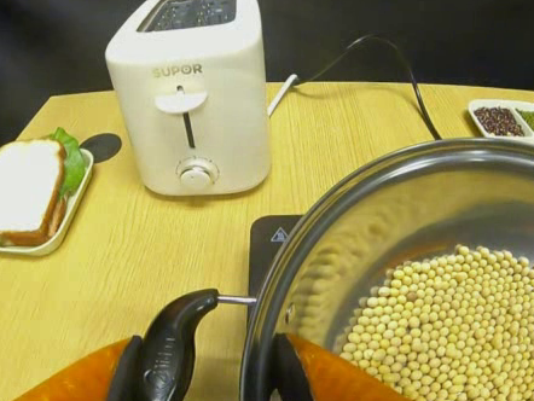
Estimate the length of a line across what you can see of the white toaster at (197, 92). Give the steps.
Physical size ≈ 11.2 cm
Edges: (119, 101), (264, 85)
Apparent size = sqrt((264 - 119)^2 + (101 - 85)^2) = 146 px
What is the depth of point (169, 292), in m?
0.278
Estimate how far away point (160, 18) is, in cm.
31.3
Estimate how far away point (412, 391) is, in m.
0.155
